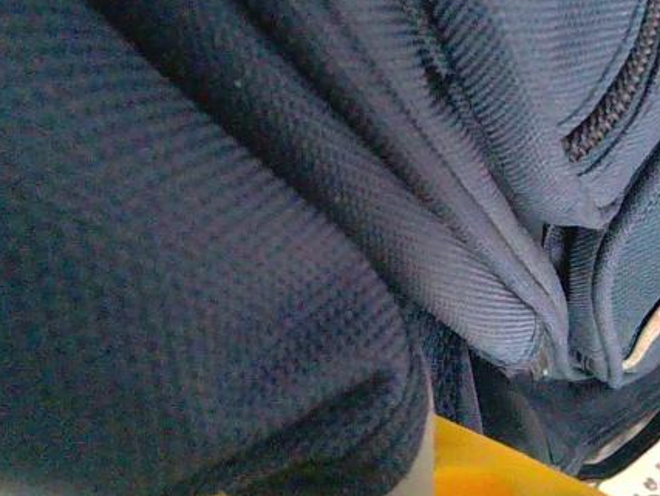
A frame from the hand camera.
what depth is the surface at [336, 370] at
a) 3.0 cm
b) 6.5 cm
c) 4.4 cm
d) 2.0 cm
b
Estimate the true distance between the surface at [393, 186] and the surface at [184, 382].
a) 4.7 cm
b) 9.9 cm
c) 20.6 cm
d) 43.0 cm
a
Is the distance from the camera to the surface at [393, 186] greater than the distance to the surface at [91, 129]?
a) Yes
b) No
a
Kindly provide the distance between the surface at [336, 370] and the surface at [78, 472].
2.5 cm
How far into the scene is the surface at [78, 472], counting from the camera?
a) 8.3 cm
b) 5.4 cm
b
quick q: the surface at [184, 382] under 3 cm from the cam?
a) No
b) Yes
a
